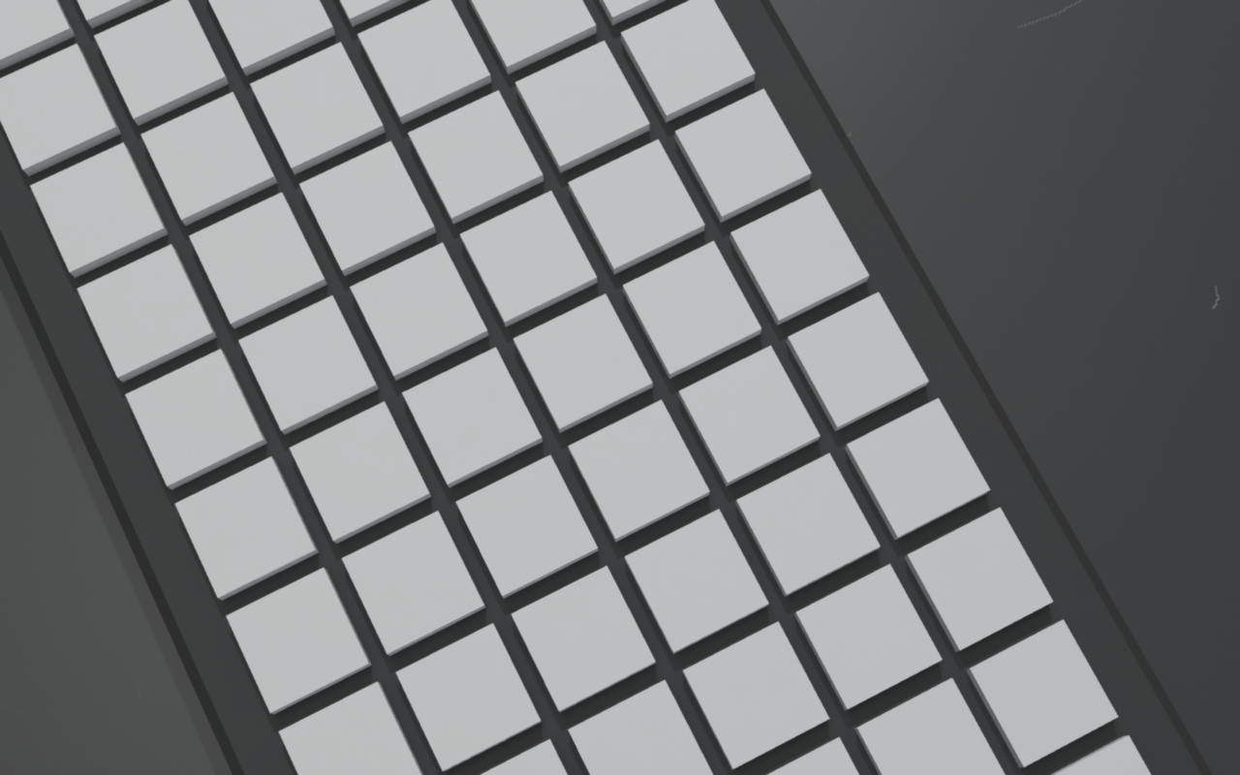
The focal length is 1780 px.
Need depth of the spot at 3,130 from the camera. Give it in mm. No need to be exact. Digits only.
286

Camera distance of the spot at 270,725 (mm)? No need to be exact. Digits only.
264

Depth reading at the spot at 704,182 (mm)? No need to be exact. Digits only.
281

What's the camera depth reading for the spot at 420,68 (mm)? No need to be exact. Digits only.
285

What is the distance between the spot at 3,130 and the spot at 1185,405, measured point to point (mm)? No need to be exact. Digits only.
196

Looking at this photo, what's the depth of the spot at 360,454 (mm)? No need to be exact. Digits only.
270

How far is the spot at 932,623 from me, looking through this camera (mm)? No need to be exact. Digits only.
267

